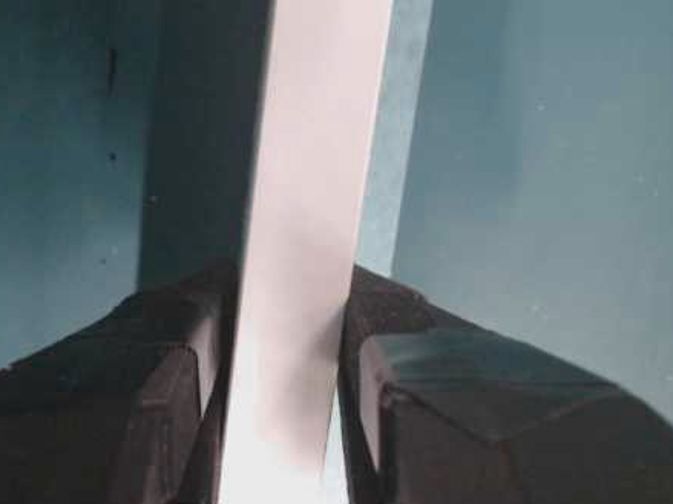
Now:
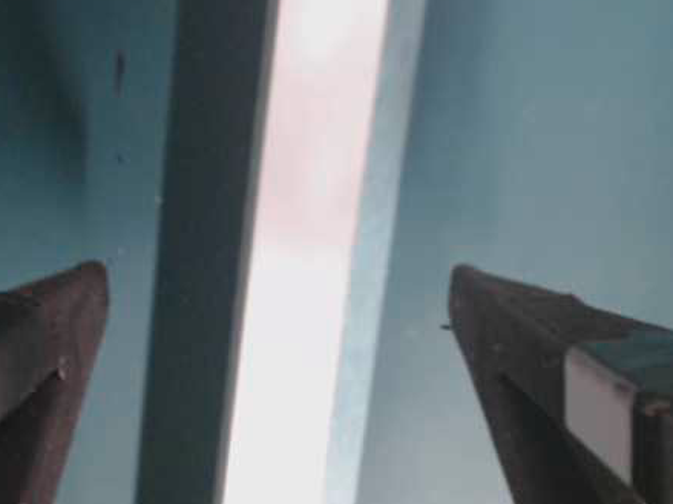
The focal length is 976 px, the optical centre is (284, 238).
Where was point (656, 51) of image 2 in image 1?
out of view
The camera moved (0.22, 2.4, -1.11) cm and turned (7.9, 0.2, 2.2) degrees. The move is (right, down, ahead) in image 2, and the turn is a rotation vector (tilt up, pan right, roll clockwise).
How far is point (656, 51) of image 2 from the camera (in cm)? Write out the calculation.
In image 1: out of view, so can't triangulate
Depth: about 18.7 cm
